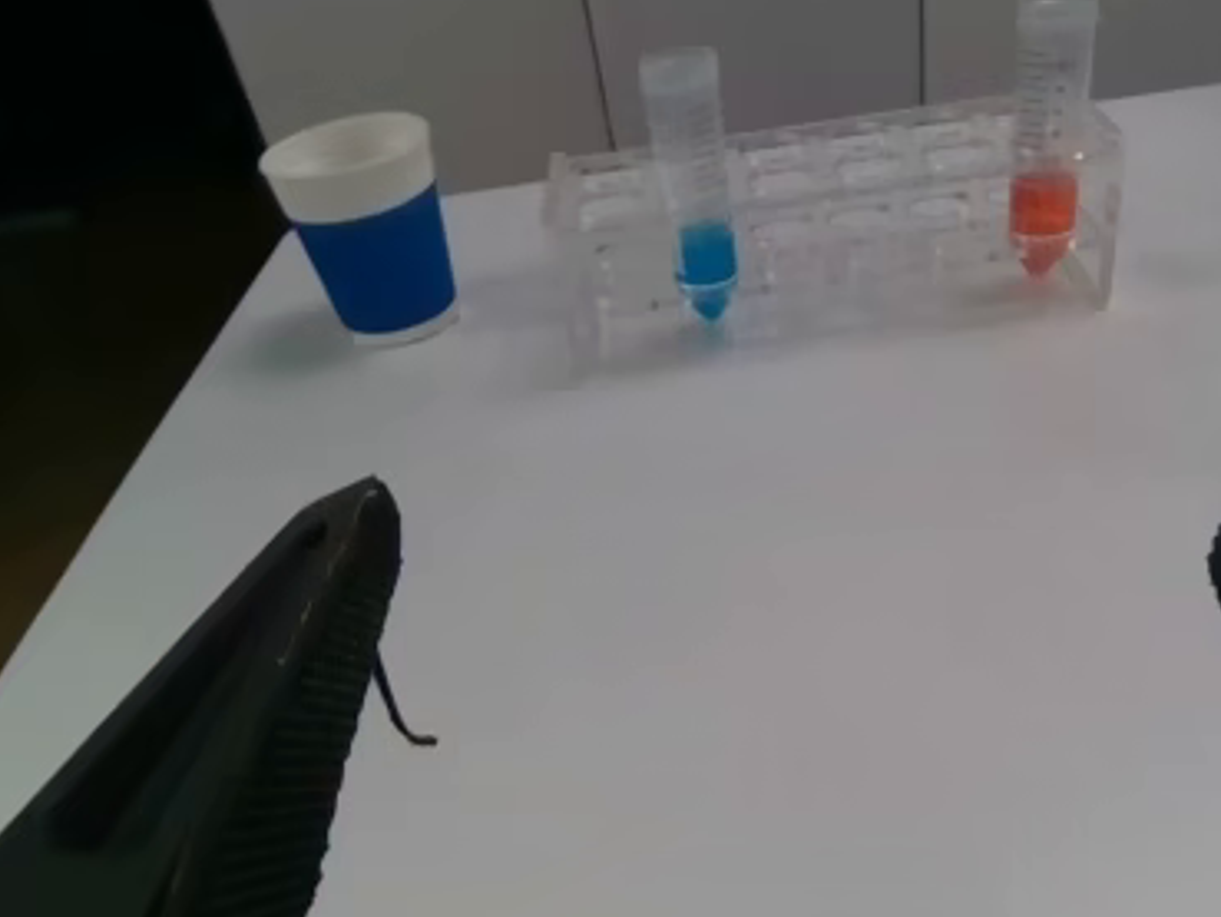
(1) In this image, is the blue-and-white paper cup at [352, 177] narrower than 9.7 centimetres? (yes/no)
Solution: yes
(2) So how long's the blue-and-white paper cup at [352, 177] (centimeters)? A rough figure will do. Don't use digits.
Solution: eleven centimetres
